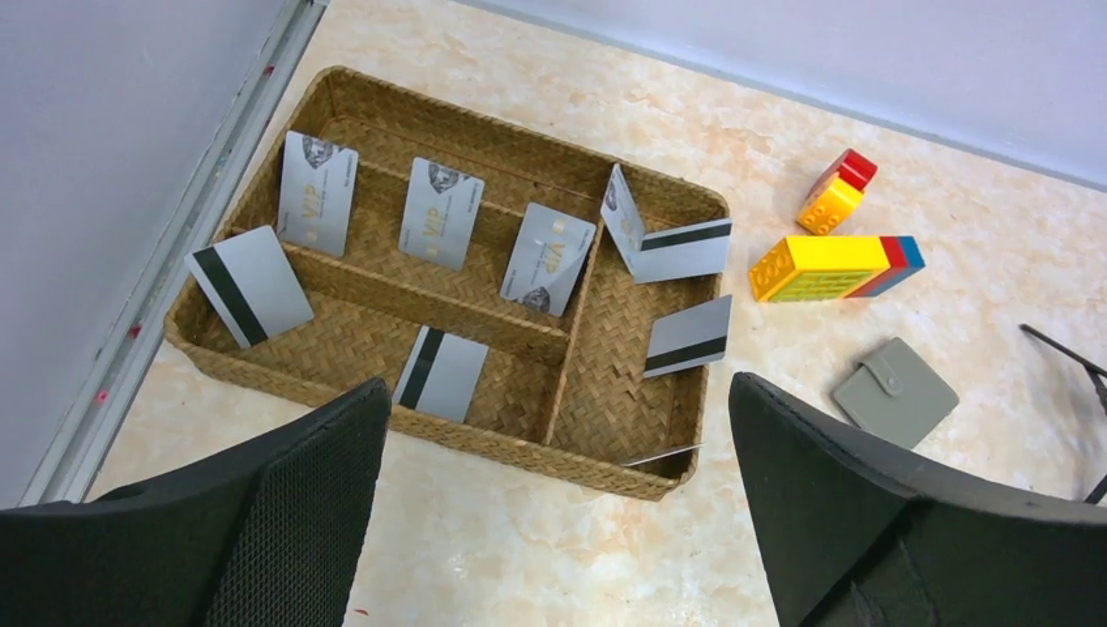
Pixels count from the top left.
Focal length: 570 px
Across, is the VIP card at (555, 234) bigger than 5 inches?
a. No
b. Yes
a

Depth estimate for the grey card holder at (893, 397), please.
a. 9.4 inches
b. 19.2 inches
b

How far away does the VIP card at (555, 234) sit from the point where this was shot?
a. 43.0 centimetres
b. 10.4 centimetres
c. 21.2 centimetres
a

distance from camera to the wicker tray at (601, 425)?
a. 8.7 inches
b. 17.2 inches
b

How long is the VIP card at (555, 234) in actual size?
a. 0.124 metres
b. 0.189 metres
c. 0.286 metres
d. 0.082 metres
d

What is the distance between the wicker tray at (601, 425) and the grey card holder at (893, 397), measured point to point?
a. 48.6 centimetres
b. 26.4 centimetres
b

